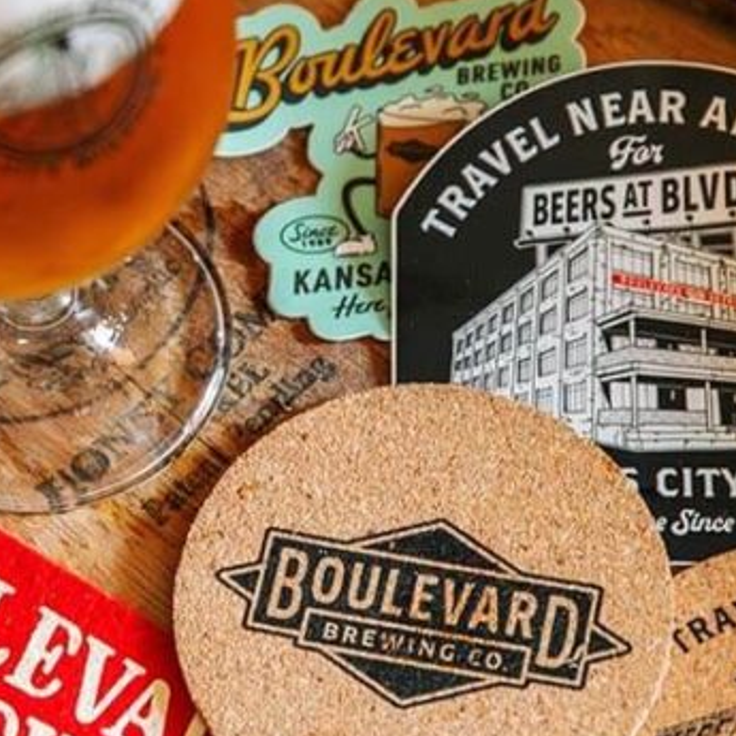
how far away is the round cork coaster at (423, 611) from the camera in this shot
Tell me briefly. Estimated at 23.3 in.
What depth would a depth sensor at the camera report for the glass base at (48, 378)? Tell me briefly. Roughly 25.1 in from the viewpoint.
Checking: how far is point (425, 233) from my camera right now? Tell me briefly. 24.8 in from the camera.
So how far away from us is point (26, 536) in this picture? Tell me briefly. Roughly 24.2 in.
